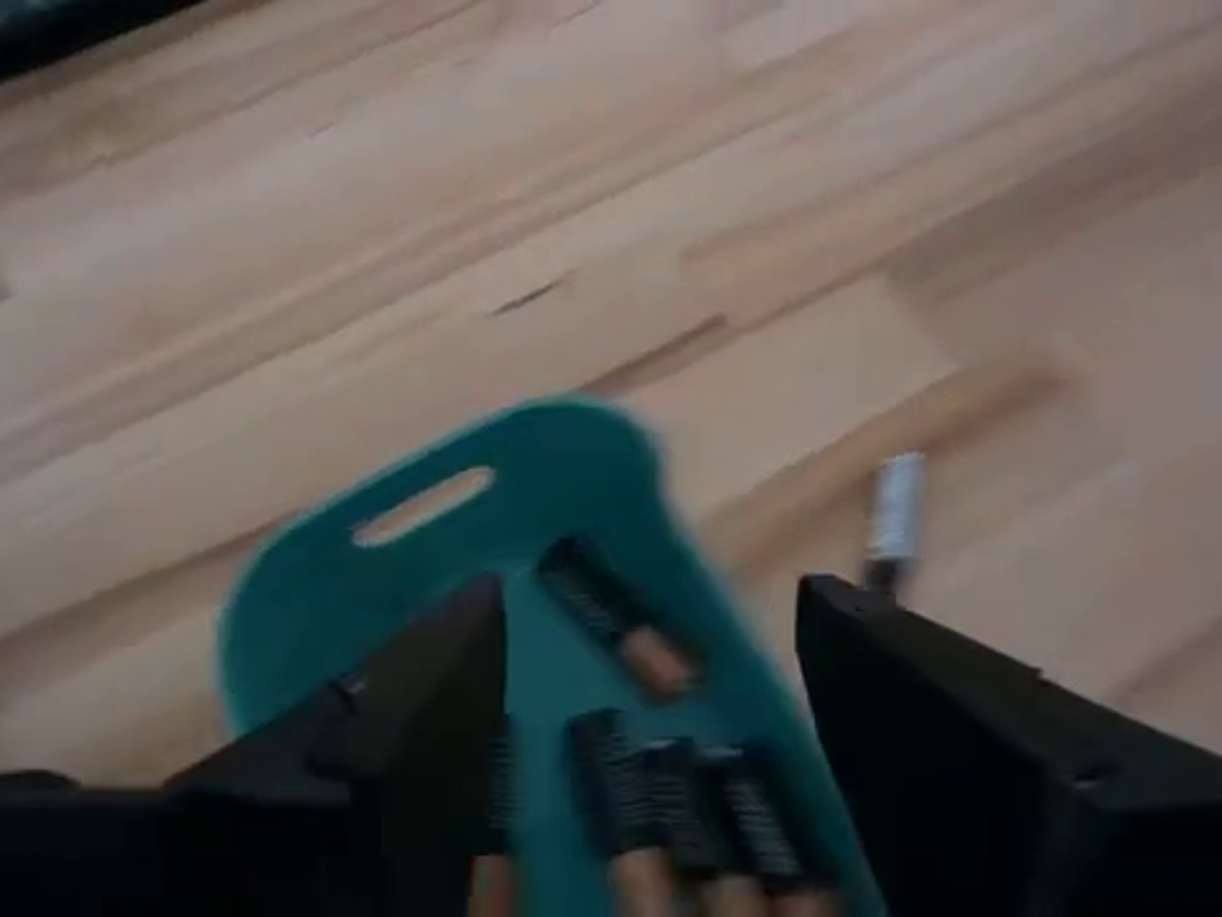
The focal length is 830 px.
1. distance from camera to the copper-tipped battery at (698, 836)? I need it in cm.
18.6 cm.
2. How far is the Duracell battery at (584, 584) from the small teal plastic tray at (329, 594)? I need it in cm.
6.4 cm.
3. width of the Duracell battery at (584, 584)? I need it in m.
0.016 m.
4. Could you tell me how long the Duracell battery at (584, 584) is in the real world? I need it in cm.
5.0 cm.
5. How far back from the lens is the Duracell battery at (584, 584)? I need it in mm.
215 mm.
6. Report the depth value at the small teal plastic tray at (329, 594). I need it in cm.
19.2 cm.
